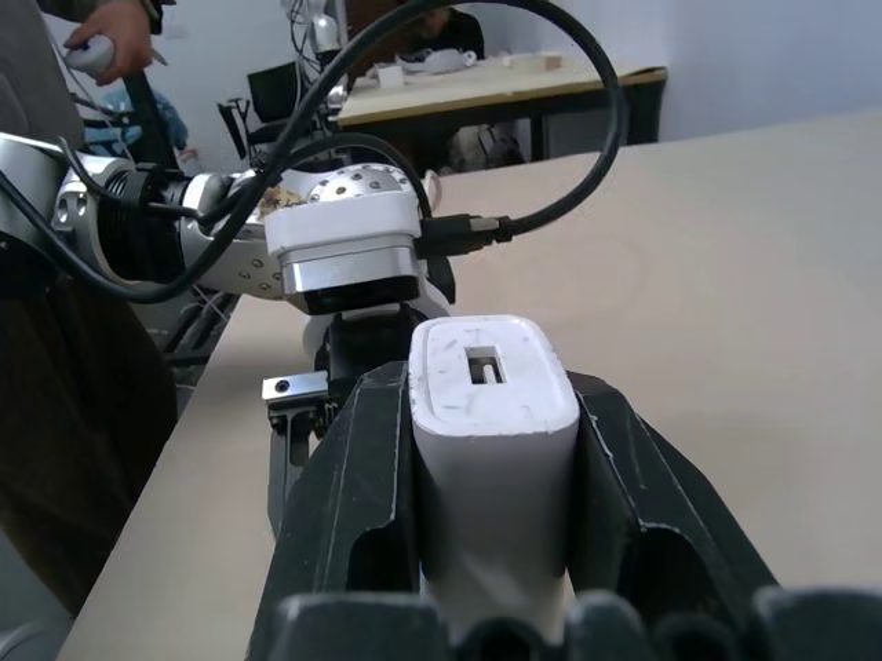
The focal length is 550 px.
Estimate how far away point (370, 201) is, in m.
0.171
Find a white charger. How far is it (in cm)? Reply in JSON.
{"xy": [494, 406], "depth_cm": 7.1}
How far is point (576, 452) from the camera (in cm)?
7.2
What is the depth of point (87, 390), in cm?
80.7
